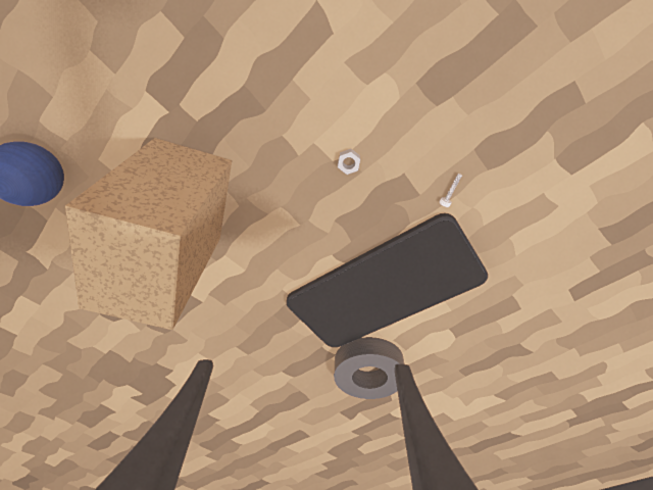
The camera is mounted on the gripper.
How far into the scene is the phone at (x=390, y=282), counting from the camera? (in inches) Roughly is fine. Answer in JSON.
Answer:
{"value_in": 11}
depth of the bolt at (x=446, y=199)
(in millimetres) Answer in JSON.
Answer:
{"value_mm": 243}
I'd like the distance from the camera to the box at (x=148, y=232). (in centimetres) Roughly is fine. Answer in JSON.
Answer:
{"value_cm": 16}
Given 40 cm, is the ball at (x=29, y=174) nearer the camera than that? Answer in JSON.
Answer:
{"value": true}
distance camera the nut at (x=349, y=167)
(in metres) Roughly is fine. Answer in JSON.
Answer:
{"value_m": 0.23}
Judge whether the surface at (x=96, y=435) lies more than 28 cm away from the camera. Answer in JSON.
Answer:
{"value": true}
